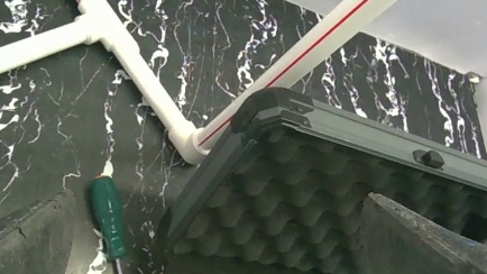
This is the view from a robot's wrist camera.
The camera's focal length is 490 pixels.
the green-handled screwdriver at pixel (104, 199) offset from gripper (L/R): 12 centimetres left
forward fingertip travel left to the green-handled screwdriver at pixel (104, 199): 20 centimetres
